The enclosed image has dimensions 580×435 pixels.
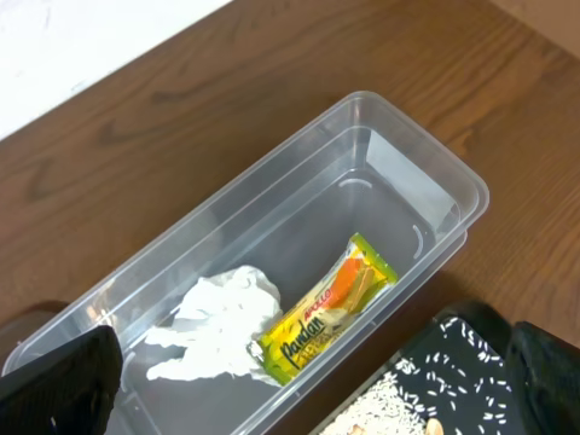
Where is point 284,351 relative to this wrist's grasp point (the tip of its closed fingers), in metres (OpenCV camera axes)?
(-0.008, 0.068, 0.205)

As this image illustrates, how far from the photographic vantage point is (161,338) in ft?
1.068

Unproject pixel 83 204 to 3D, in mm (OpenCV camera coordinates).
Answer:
(-213, -13, 413)

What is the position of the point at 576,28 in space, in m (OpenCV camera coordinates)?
(0.329, -0.217, 0.431)

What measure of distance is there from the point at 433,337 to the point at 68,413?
0.965ft

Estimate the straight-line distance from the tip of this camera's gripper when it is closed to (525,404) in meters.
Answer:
0.051

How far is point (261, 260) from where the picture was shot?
36.5 cm

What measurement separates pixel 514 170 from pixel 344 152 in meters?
0.174

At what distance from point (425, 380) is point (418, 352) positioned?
2.1 centimetres

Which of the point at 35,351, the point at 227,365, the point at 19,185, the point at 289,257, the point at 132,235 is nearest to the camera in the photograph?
the point at 35,351

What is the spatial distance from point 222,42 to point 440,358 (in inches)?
16.60

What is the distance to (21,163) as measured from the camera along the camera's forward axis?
0.442 m

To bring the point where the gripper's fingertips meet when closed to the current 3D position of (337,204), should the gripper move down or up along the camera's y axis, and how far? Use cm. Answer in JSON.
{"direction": "up", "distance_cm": 4.7}

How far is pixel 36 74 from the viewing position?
43.2cm

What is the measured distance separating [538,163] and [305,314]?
10.82 inches

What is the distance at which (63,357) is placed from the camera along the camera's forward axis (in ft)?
0.255

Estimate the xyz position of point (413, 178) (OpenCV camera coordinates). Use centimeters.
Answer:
(10.4, -3.3, 32.5)

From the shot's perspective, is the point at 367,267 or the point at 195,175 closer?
the point at 367,267

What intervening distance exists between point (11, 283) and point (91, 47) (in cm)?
26.6

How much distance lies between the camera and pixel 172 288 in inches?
12.82

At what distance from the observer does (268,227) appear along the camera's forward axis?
36.7 cm

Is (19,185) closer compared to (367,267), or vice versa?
(367,267)

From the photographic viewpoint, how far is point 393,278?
0.332 m

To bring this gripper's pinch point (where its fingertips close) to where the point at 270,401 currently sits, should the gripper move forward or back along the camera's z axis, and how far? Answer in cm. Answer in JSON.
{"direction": "forward", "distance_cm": 19.8}

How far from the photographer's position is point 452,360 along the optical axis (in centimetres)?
31.1

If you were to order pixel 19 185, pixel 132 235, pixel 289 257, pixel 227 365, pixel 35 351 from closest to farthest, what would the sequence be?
pixel 35 351 → pixel 227 365 → pixel 289 257 → pixel 132 235 → pixel 19 185

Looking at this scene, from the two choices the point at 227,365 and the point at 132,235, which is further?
the point at 132,235
